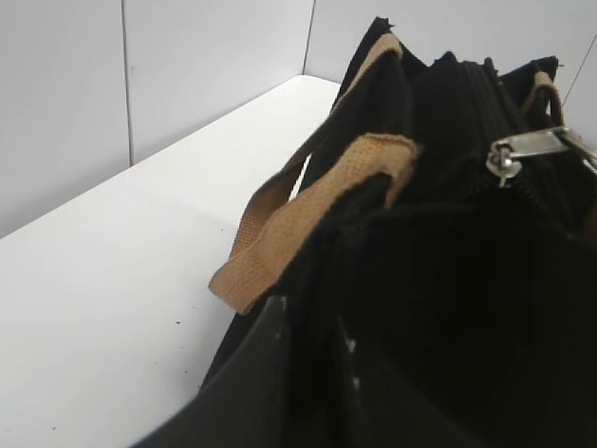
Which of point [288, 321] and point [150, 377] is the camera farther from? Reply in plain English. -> Point [150, 377] is farther.
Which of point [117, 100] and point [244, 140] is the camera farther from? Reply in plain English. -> Point [244, 140] is farther.
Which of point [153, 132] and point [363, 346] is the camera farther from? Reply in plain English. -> Point [153, 132] is farther.
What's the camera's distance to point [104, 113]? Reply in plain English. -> It's about 53.1 cm away.
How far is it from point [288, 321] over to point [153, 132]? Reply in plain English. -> That's roughly 56.9 cm.
